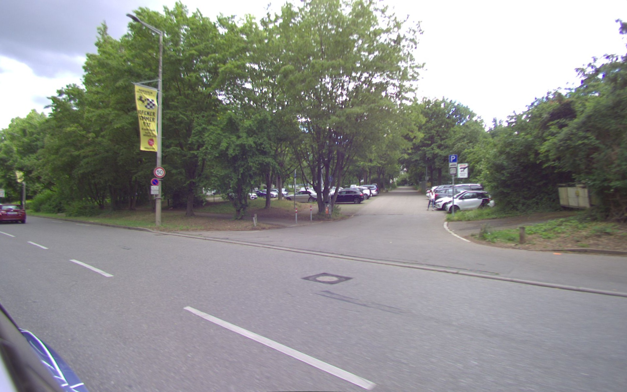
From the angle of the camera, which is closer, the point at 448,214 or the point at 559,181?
the point at 559,181

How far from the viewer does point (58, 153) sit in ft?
102

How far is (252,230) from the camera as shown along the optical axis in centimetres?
1699

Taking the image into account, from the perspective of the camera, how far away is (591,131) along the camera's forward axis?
34.8ft

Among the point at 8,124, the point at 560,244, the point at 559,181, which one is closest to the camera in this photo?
the point at 560,244

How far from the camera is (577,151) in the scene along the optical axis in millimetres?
11431

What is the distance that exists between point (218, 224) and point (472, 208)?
563 inches

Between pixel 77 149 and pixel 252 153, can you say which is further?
pixel 77 149

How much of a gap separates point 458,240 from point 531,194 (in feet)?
25.8

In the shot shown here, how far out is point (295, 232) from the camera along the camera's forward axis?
15631 millimetres

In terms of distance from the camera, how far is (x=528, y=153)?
15310mm

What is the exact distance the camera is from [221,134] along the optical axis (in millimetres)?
19448

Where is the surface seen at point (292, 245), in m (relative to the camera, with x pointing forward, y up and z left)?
(11.22, -1.69, 0.57)

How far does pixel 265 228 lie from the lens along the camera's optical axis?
1777 cm

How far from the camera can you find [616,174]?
9869mm

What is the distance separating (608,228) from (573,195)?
5875mm

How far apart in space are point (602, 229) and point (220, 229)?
610 inches

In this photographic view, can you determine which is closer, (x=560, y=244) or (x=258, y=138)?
(x=560, y=244)

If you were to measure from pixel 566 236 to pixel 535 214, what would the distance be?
251 inches

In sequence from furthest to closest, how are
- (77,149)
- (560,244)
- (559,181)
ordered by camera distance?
(77,149)
(559,181)
(560,244)

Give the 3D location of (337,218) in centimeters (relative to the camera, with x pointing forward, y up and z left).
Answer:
(2103, -150, -183)

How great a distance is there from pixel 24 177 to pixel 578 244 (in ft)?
190

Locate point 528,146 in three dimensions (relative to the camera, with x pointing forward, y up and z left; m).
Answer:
(15.47, 2.25, -10.45)
